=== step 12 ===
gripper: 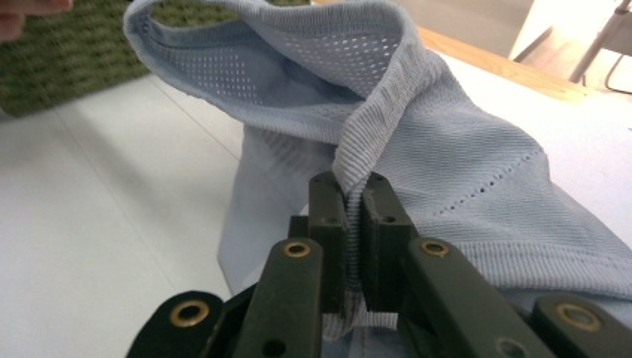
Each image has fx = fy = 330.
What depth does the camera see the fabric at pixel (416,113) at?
15.2 cm from the camera.
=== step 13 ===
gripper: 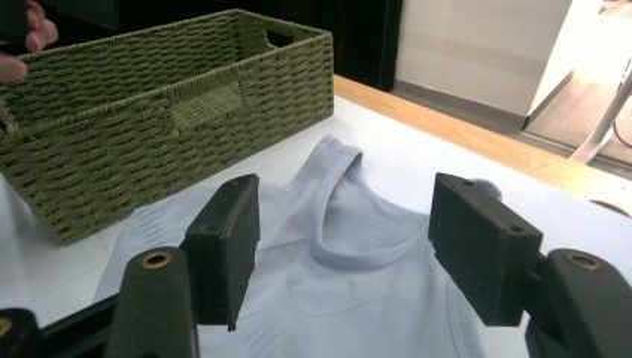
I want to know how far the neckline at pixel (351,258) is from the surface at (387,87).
175.3 cm or so.
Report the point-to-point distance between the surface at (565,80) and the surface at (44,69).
Somewhere around 227.2 cm.
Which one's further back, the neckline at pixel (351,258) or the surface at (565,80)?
The surface at (565,80) lies farther out.
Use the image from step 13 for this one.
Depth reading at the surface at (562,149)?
About 142.2 cm.
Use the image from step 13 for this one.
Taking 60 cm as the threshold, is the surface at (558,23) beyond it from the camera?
yes
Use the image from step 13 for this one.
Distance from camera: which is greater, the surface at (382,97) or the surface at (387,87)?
My answer is the surface at (387,87).
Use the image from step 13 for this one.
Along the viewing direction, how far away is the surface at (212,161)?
About 38.9 cm from the camera.
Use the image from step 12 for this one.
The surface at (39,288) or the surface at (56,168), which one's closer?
The surface at (39,288) is nearer the lens.
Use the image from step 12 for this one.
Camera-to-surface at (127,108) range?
It's roughly 31.5 cm from the lens.
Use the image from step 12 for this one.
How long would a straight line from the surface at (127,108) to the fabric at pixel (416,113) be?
Estimated: 28.6 cm.
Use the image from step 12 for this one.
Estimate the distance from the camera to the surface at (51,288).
About 19.2 cm from the camera.
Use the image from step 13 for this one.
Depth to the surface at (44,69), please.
Around 44.3 cm.
